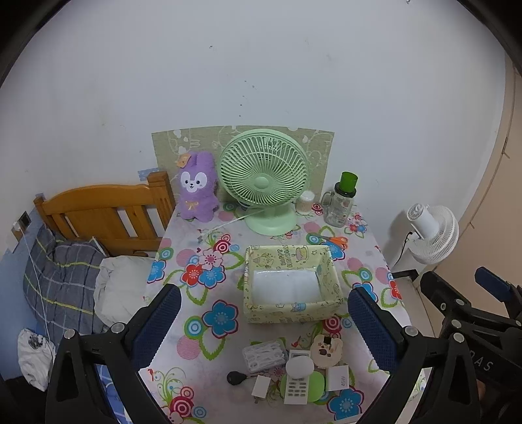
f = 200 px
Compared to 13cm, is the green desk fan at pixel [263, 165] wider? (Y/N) Y.
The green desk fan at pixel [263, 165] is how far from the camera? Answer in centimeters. 40.9cm.
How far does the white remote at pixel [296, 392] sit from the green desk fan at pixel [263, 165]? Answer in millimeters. 462mm.
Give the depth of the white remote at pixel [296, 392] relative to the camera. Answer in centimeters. 27.9cm.
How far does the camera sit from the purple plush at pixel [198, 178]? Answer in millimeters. 578mm.
